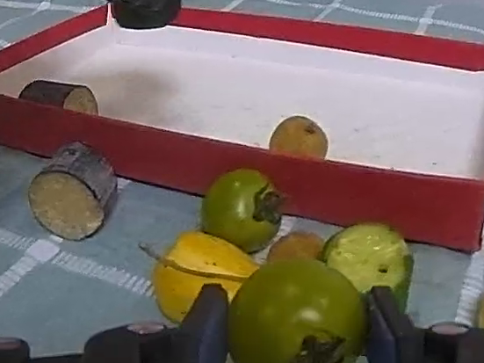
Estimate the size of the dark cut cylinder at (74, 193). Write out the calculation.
Real size ≈ 3.6 cm
Endpoints: (45, 165), (105, 223)
Apparent size = √((105 - 45)² + (223 - 165)²) = 83 px
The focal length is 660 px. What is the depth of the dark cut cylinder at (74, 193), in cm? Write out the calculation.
Depth = focal length × real size / apparent size = 660 × 3.6 / 83 = 28.6 cm
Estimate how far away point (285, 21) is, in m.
0.466
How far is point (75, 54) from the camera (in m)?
0.474
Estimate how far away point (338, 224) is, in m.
0.289
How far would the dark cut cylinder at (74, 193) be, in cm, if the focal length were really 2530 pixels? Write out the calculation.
Depth = focal length × real size / apparent size = 2530 × 3.6 / 83 = 109.7 cm
